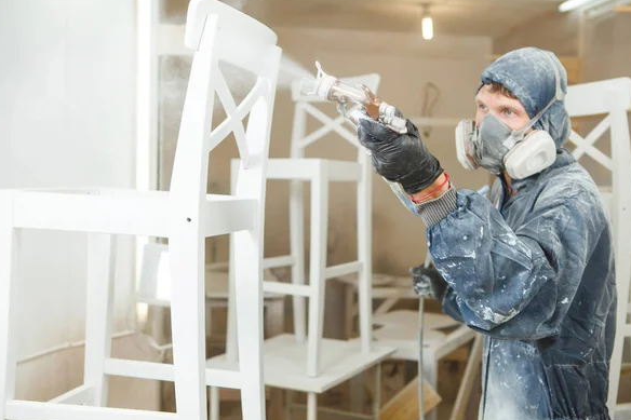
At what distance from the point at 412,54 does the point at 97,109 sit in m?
1.27

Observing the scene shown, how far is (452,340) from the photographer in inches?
102

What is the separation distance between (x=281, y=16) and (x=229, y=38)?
1581 millimetres

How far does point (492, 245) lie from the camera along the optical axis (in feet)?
3.66

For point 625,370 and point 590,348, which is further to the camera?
point 625,370

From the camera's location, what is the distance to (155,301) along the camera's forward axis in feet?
8.05

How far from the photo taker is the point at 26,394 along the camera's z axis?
2.03 m

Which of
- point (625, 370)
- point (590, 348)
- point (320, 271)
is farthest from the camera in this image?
point (625, 370)

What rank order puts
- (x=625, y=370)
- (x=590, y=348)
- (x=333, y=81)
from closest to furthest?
(x=333, y=81), (x=590, y=348), (x=625, y=370)

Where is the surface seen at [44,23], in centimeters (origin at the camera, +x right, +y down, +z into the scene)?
(-82, -56, 209)

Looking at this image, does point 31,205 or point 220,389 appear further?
point 220,389

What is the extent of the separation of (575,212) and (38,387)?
1638 mm

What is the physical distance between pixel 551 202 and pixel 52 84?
5.06 ft

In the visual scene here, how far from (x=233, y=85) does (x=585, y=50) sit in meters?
1.34

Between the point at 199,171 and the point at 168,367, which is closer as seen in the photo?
the point at 199,171

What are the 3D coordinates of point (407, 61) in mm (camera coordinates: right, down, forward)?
(377, -608, 2824)

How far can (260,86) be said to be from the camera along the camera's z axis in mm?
1440

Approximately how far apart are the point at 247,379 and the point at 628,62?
1926 mm

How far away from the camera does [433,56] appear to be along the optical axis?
283 cm

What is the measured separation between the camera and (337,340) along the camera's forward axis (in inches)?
104

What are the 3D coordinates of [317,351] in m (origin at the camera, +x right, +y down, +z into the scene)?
(0.00, 0.43, 2.10)

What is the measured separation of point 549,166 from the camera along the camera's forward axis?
4.56 feet

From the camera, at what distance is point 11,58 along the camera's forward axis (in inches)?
76.4
